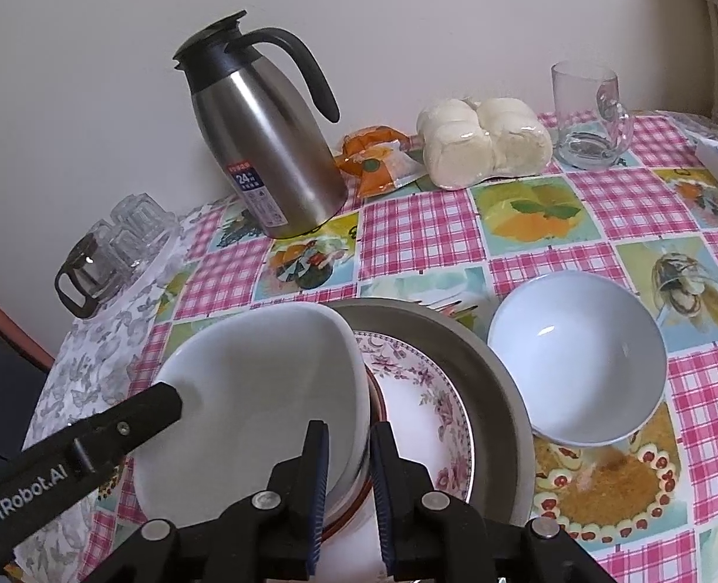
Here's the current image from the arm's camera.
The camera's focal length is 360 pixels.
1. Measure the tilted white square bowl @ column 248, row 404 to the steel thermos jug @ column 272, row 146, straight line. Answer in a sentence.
A string stretched from the tilted white square bowl @ column 248, row 404 to the steel thermos jug @ column 272, row 146 would measure 28.7 cm.
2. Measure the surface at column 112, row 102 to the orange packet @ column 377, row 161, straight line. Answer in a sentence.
A string stretched from the surface at column 112, row 102 to the orange packet @ column 377, row 161 would measure 51.1 cm.
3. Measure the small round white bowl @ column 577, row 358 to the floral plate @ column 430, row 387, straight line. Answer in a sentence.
A string stretched from the small round white bowl @ column 577, row 358 to the floral plate @ column 430, row 387 would measure 10.7 cm.
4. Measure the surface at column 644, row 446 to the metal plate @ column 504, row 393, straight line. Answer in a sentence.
A string stretched from the surface at column 644, row 446 to the metal plate @ column 504, row 393 would measure 12.1 cm.
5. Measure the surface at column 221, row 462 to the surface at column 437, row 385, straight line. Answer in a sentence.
A string stretched from the surface at column 221, row 462 to the surface at column 437, row 385 would measure 12.5 cm.
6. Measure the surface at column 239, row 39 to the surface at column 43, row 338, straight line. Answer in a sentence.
A string stretched from the surface at column 239, row 39 to the surface at column 43, row 338 would measure 150.3 cm.
